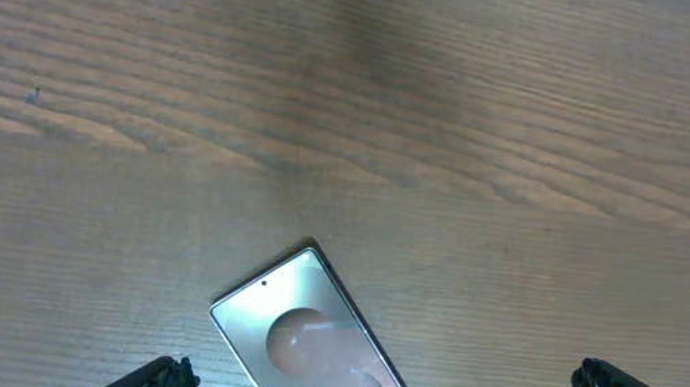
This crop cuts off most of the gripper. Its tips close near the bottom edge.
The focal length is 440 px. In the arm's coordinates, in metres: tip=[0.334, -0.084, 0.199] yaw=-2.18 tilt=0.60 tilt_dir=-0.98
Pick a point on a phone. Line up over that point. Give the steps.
Phone: pixel (289, 321)
Spot straight below the gripper: (310, 308)
Offset right in the image ≈ -0.013 m
Offset up in the image ≈ -0.008 m
Image right, in the arm's axes = (cos(yaw), sin(yaw)) = (cos(-2.18), sin(-2.18)) = (-0.572, -0.820)
Image up, in the arm's axes = (-sin(yaw), cos(yaw)) = (0.820, -0.572)
Move = offset right × image right + offset up × image up = -0.013 × (-0.572, -0.820) + (-0.008) × (0.820, -0.572) = (0.001, 0.015) m
Target = tip + move = (0.334, -0.084) + (0.001, 0.015) = (0.335, -0.069) m
Length of the move = √(0.001² + 0.015²) = 0.015 m
Lined up before the move (within 0.02 m)? 0.015 < 0.02, so yes
